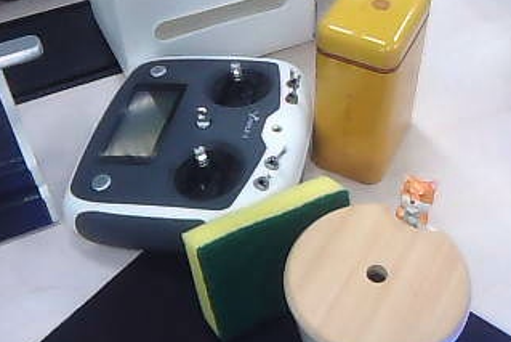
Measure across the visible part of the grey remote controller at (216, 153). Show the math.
Physical size ≈ 16.1 cm
Edges: (82, 153), (308, 153)
Apparent size = 308 − 82 = 226 px
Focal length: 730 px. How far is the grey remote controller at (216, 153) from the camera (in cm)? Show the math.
Distance from the camera = focal length × physical size / apparent size = 730 × 16.1 / 226 = 52.0 cm
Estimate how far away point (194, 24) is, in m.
0.605
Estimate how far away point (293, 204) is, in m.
0.448
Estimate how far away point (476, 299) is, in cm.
49.7
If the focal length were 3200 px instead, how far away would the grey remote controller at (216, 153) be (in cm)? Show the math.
Distance from the camera = focal length × physical size / apparent size = 3200 × 16.1 / 226 = 228.0 cm
